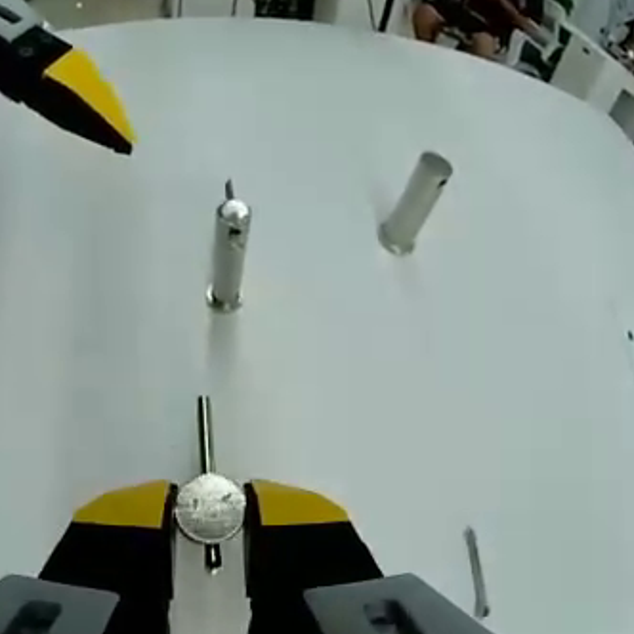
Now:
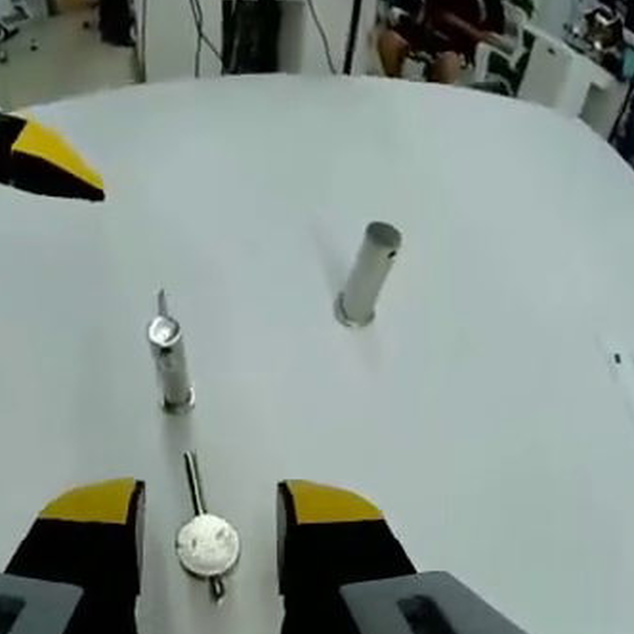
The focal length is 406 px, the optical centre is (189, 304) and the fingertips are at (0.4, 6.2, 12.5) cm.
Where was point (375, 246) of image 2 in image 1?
[427, 171]
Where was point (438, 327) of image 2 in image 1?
[471, 266]
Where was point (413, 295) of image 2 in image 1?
[452, 235]
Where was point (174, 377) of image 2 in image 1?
[231, 266]
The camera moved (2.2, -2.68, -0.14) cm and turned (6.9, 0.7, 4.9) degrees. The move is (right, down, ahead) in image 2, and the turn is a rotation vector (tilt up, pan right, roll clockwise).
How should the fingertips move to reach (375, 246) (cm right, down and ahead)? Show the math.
Same point in image 1: (427, 171)
Lens distortion: too large to triangulate
Depth by eye ≈ 18.3 cm
Right of the camera ≈ 9.1 cm
Down from the camera ≈ -2.9 cm
Offset = (right, down, depth) - fingertips = (9.1, -2.9, 18.3) - (0.4, 6.2, 12.5) = (8.7, -9.1, 5.8) cm
Between the fingers? no
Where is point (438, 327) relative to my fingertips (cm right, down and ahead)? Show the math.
Same point in image 1: (471, 266)
Lens distortion: too large to triangulate
Depth by eye ≈ 22.2 cm
Right of the camera ≈ 15.7 cm
Down from the camera ≈ 1.5 cm
Offset = (right, down, depth) - fingertips = (15.7, 1.5, 22.2) - (0.4, 6.2, 12.5) = (15.3, -4.7, 9.7) cm
Between the fingers? no
